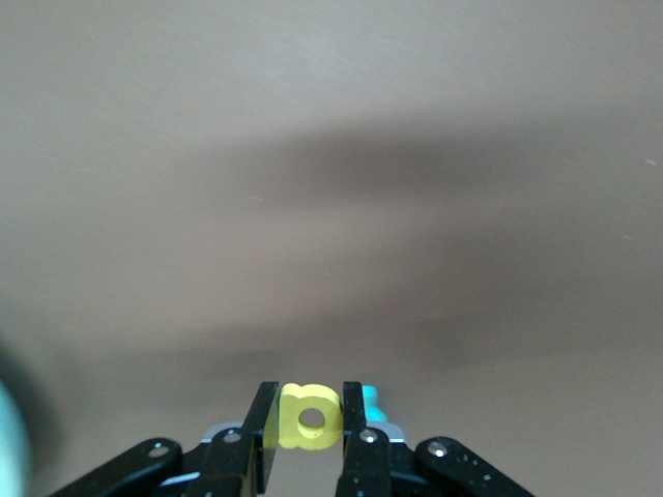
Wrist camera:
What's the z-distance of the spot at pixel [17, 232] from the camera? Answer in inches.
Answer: approx. 7.6 in
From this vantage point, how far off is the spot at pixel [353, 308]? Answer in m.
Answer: approx. 0.193 m
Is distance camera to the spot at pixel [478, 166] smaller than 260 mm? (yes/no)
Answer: yes
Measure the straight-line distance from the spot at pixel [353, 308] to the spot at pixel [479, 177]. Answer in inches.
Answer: approx. 3.2 in
